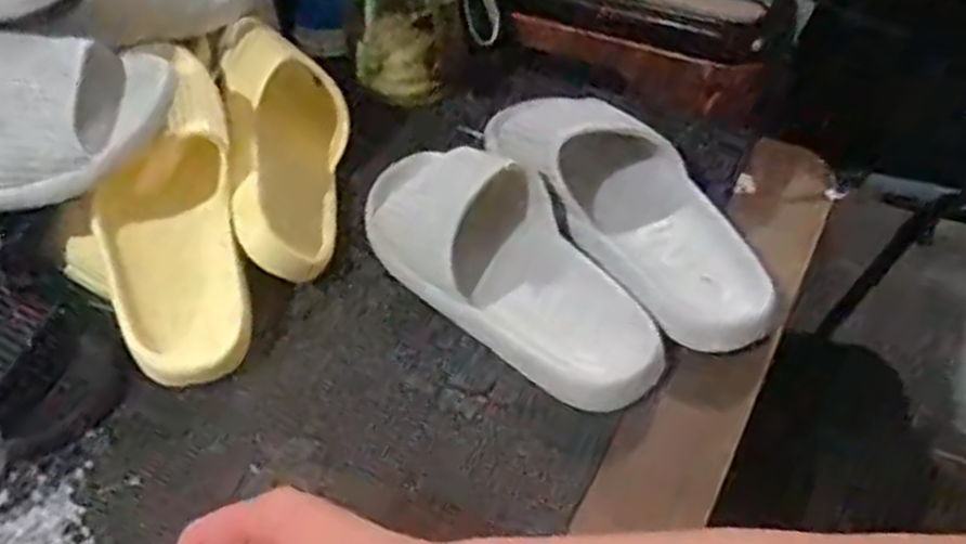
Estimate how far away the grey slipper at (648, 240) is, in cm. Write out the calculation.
Edge pixels: (531, 99), (759, 340)
Actual span across the line of sight: about 24.4 cm
Span in the image = sqrt((759 - 531)^2 + (340 - 99)^2) = 332 px
Focal length: about 870 px
Distance from the camera = focal length * actual span / span in the image = 870 * 24.4 / 332 = 63.9 cm
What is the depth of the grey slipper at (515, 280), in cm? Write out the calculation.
Edge pixels: (382, 171), (659, 379)
Actual span across the line of sight: about 24.1 cm
Span in the image = sqrt((659 - 382)^2 + (379 - 171)^2) = 346 px
Distance from the camera = focal length * actual span / span in the image = 870 * 24.1 / 346 = 60.6 cm
